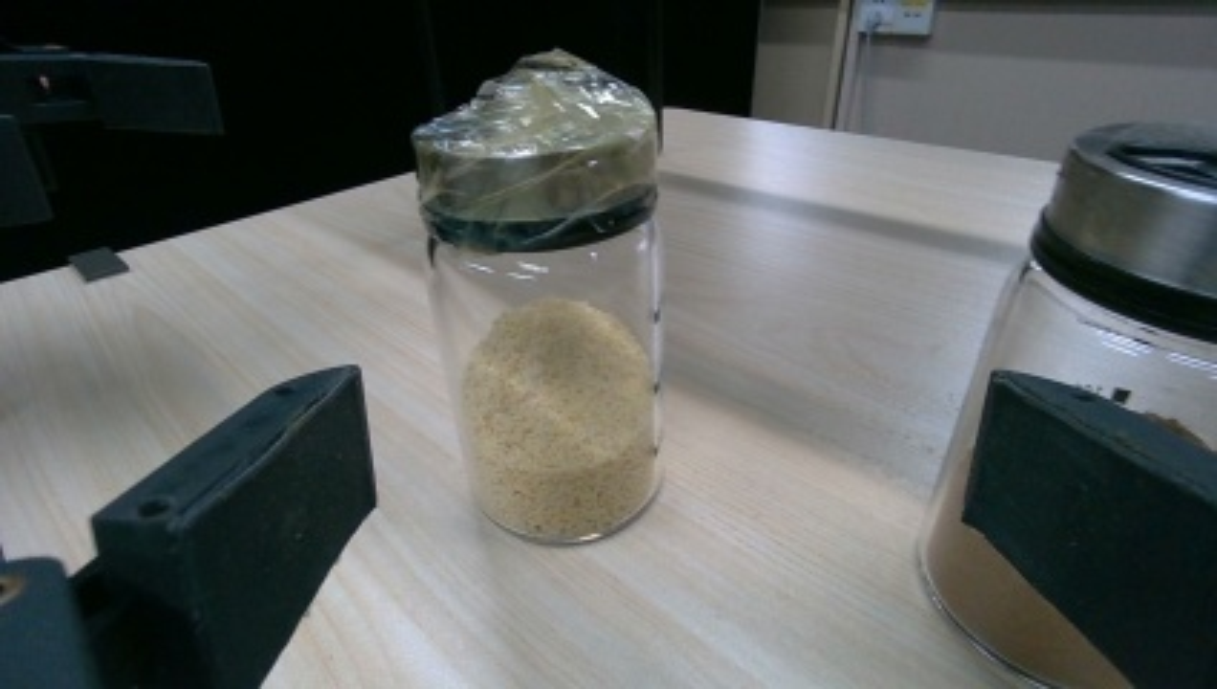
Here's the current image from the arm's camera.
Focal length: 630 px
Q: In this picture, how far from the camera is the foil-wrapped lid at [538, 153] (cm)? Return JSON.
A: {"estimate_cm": 12.1}
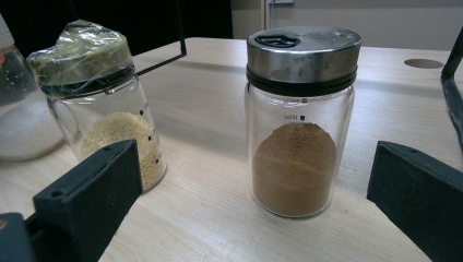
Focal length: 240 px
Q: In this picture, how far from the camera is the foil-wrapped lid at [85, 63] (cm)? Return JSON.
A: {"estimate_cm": 12.9}
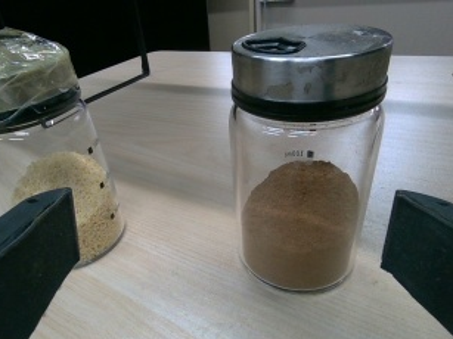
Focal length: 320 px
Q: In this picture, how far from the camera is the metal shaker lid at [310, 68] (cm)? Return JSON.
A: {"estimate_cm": 9.6}
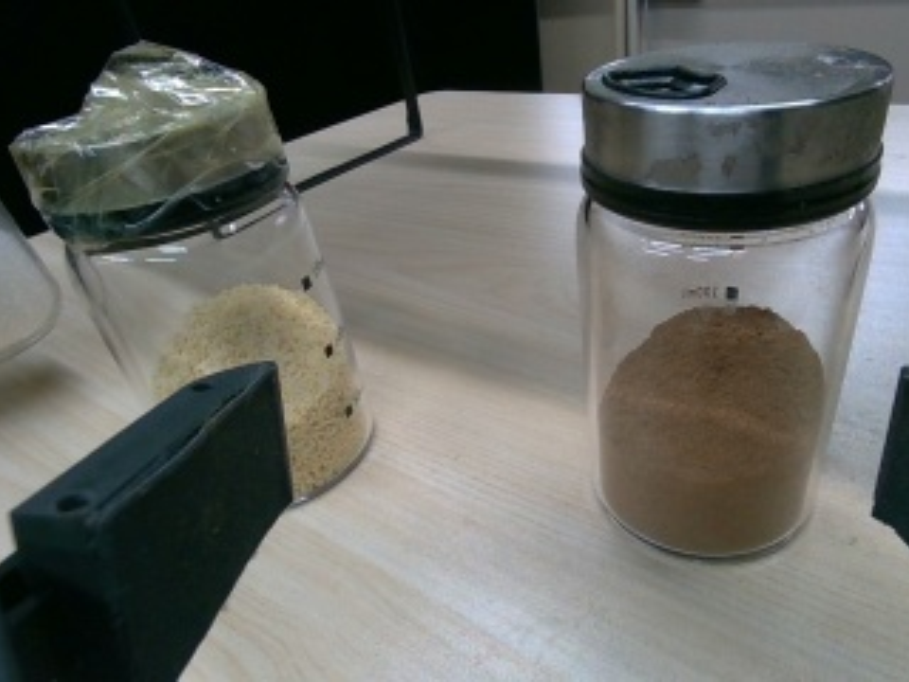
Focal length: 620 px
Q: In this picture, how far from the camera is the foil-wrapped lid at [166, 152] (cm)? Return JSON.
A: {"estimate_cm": 12.8}
